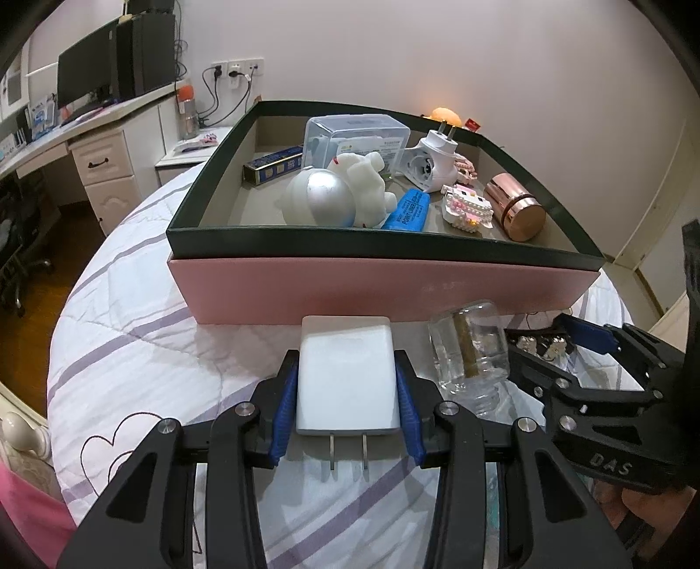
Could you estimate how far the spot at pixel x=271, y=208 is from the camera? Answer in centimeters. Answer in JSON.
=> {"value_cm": 19.0}
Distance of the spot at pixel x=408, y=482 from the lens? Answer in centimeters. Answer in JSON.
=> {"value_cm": 9.0}
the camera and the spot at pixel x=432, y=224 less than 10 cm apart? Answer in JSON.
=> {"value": false}
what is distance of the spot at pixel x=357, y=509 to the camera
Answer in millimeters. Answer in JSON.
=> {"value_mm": 80}
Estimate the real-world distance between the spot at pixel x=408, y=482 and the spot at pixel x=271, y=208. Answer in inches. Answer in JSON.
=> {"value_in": 7.5}
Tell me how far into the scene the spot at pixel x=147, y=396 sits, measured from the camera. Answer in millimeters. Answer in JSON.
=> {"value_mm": 93}
